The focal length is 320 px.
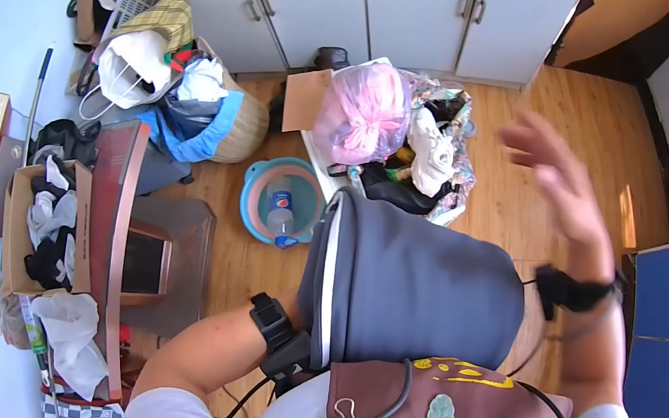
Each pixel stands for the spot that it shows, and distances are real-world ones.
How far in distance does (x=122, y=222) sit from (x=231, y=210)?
0.670m

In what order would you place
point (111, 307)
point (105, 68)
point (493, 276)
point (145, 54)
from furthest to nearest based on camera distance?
point (145, 54)
point (105, 68)
point (111, 307)
point (493, 276)

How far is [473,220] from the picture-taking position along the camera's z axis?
1214 millimetres

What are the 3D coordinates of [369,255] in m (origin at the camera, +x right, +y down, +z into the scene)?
(0.035, 0.046, 0.313)

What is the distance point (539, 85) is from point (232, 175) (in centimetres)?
161.0

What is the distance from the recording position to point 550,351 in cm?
29.7

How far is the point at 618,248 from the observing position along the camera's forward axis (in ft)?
3.390

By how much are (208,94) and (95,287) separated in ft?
2.240

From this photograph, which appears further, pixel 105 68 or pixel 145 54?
pixel 145 54

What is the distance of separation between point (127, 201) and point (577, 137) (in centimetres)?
186.7

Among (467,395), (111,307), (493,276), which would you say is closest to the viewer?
(467,395)

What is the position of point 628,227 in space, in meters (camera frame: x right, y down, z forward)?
(1.438, 0.081, 1.040)

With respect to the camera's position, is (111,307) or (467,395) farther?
(111,307)

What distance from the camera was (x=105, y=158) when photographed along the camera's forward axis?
0.753m

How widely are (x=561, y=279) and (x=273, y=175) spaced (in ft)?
3.818

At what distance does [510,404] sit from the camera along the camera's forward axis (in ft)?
0.639

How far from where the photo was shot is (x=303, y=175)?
137.5cm

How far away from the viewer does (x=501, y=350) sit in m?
0.289

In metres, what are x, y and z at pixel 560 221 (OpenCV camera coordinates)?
(0.214, 0.011, 0.244)

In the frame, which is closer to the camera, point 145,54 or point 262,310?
point 262,310

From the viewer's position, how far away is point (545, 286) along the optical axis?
306mm

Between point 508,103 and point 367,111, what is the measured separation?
35.22 inches

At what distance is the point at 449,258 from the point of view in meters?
0.335
